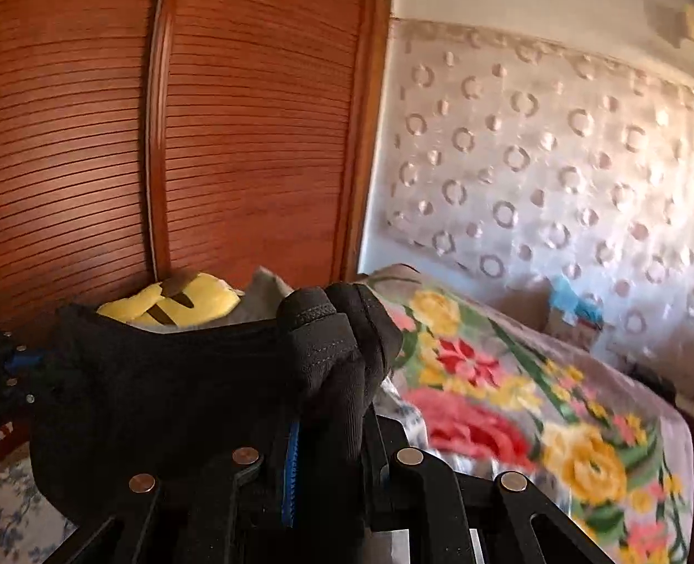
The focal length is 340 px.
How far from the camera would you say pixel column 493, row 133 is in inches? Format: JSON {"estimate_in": 64.7}
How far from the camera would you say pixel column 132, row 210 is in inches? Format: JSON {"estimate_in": 26.1}
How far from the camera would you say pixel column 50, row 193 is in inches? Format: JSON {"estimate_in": 19.0}
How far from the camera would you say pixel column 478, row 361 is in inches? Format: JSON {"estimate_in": 38.1}
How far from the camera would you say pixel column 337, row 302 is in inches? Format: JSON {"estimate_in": 5.1}
